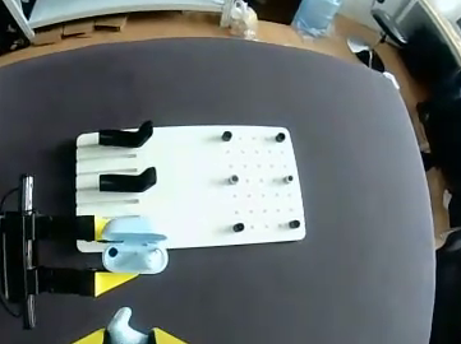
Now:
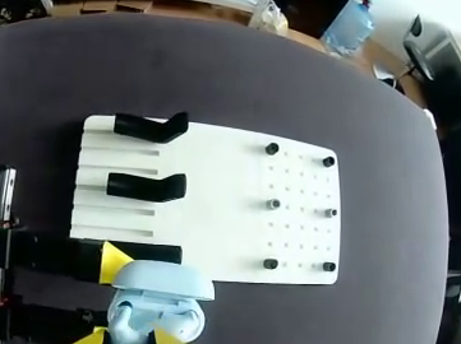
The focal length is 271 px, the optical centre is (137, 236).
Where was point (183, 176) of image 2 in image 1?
[153, 168]
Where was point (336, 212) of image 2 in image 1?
[293, 177]
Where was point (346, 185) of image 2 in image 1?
[302, 154]
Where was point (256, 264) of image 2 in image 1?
[225, 229]
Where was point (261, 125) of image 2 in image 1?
[218, 118]
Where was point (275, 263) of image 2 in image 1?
[242, 226]
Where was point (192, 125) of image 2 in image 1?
[156, 129]
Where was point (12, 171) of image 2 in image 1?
[30, 178]
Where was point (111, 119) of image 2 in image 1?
[96, 135]
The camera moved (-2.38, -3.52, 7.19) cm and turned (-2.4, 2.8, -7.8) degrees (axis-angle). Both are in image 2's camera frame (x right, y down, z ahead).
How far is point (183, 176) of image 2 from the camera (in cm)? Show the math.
Match in image 1: (153, 168)
Lens distortion: small
Without the rotation = (153, 168) rotated by (2.4, -2.8, 7.8) degrees = (150, 158)
Parallax in x = 150 - 183 = -33 px
Pixels from centre = 150 - 137 = 13 px
Depth = (focal length * move right - pixels from centre * move ahead) / parallax = (271 * (-2.38) - 13 * 7.19) / (-33) = (-644.98 - 93.47) / (-33) = -738.45 / (-33) = 22.4 cm
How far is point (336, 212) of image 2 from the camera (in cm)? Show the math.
Match in image 1: (293, 177)
Lens distortion: too large to triangulate
Depth by eye ≈ 23.9 cm
